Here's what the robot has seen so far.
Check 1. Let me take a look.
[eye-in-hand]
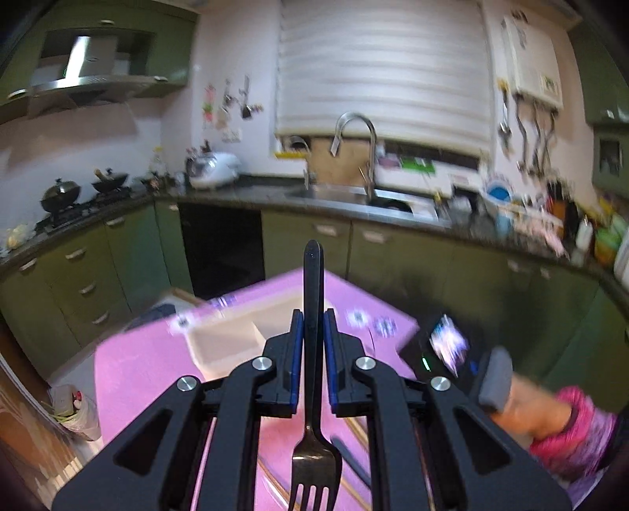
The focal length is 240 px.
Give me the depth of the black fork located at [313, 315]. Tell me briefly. Approximately 0.112 m.
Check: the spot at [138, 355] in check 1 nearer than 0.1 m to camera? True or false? false
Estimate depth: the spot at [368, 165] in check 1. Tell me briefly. Close to 1.236 m.
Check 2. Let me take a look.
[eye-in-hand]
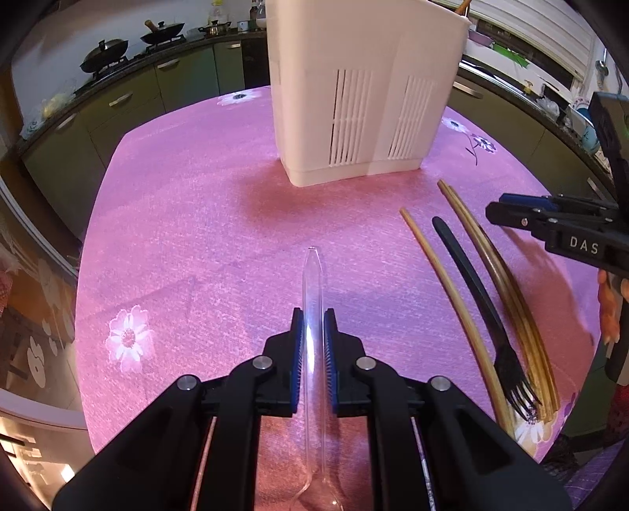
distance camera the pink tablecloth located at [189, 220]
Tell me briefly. Close to 0.166 m.
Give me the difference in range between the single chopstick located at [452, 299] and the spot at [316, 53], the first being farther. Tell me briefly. 0.039 m more distance.
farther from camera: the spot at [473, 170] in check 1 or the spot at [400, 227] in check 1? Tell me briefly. Farther: the spot at [473, 170] in check 1
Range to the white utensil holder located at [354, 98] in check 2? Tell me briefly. About 0.129 m.
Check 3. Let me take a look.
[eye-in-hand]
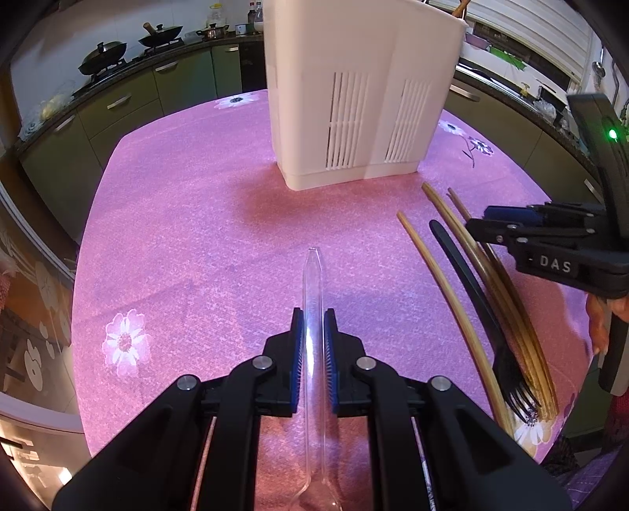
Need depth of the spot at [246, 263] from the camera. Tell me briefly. Close to 0.147 m.
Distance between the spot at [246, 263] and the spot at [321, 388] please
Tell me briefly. I get 0.086 m.
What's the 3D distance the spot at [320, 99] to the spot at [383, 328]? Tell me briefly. 0.139 m
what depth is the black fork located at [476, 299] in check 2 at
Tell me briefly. It's roughly 0.136 m from the lens.
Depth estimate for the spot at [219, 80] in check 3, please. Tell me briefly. That's 1.137 m.
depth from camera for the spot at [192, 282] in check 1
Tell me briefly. The depth is 1.477 m.
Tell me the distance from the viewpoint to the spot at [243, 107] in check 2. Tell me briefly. About 0.285 m from the camera.
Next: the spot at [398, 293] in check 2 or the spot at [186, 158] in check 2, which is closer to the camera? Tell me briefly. Should be the spot at [398, 293] in check 2.
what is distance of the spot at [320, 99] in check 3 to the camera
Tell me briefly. That's 0.124 m.
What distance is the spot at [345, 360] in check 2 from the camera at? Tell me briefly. About 0.082 m.
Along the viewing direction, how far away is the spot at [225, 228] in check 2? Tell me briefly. Its depth is about 0.162 m.
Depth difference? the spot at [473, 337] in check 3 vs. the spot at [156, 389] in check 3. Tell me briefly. The spot at [473, 337] in check 3 sits 0.022 m further back.
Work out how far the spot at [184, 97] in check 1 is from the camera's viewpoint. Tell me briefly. I'd estimate 1.454 m.
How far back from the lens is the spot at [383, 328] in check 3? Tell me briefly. Somewhere near 0.127 m.
